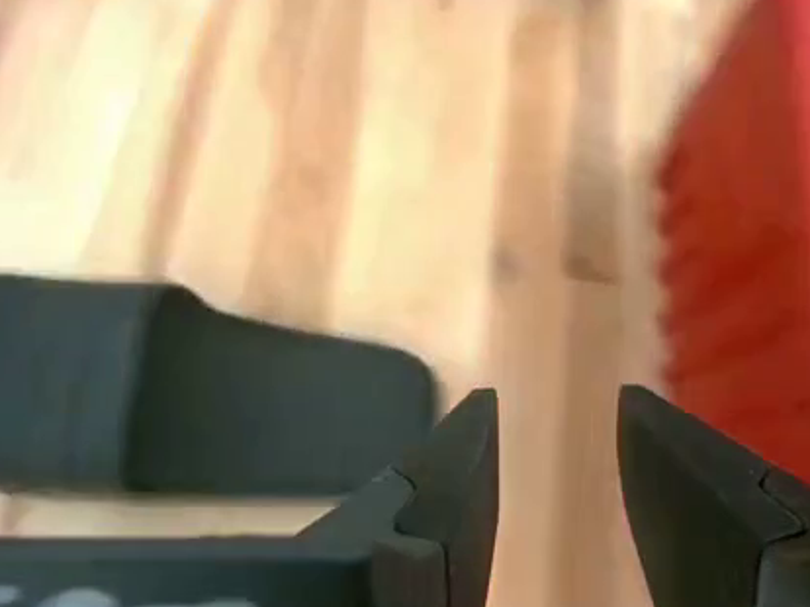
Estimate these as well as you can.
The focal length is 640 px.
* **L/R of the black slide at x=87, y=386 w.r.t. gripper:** Left
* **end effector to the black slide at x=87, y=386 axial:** 13.9 cm
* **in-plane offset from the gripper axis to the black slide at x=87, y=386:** 18.3 cm left, 7.1 cm down
